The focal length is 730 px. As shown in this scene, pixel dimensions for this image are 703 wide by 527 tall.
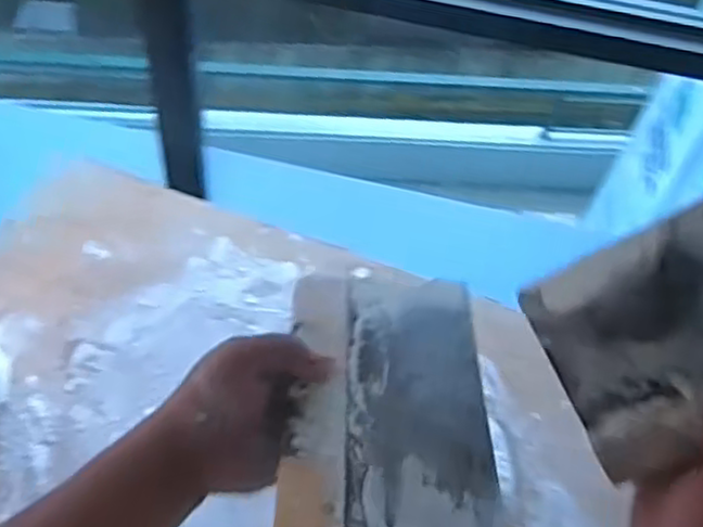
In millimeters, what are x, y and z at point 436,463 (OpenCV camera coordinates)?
(47, 112, 419)

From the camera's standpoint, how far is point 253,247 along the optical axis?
0.821 metres

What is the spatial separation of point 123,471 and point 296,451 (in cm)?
10.5

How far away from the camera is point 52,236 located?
835 millimetres

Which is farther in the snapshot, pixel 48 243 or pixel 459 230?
pixel 459 230

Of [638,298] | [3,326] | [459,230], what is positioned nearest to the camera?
[638,298]

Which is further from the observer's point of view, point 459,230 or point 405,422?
point 459,230

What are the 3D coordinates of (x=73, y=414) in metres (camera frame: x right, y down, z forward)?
(-0.267, 0.145, 0.703)

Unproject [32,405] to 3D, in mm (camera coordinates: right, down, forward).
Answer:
(-306, 135, 699)

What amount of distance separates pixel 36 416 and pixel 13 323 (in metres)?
0.107

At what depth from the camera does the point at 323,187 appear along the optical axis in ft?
5.021

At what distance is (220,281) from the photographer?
78.9 centimetres

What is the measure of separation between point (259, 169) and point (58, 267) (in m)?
0.728

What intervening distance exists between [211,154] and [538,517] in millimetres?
1001

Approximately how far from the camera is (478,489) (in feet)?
1.334

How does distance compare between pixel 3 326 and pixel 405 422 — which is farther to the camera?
pixel 3 326

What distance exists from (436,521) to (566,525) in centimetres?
35.7

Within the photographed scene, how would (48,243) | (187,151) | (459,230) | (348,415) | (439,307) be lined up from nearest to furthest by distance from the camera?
(348,415) < (439,307) < (48,243) < (187,151) < (459,230)

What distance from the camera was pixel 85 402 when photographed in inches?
28.01

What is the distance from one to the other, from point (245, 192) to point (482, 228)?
0.508 m

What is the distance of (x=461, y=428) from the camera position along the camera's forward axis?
0.435 m

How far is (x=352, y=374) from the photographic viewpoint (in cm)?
46.2

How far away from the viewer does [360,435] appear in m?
0.430
